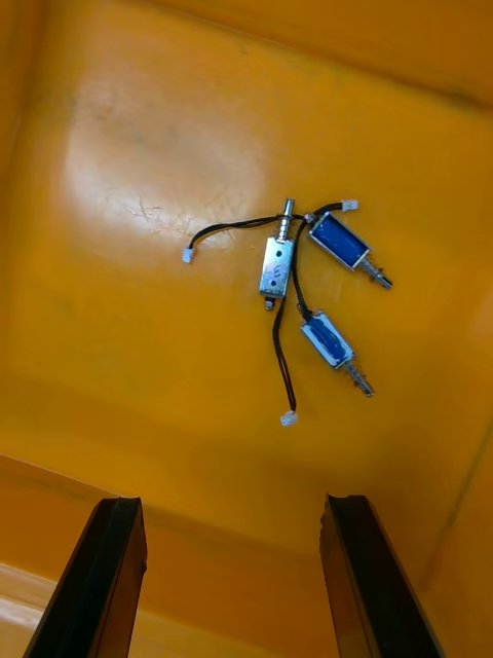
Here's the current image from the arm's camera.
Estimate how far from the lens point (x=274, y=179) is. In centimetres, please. 21.7 centimetres
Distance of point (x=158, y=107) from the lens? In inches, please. 8.5 inches
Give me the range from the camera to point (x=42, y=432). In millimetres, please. 240 millimetres
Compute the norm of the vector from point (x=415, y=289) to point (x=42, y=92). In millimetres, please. 230 millimetres
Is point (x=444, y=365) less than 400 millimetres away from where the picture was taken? yep
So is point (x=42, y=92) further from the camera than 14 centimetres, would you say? yep
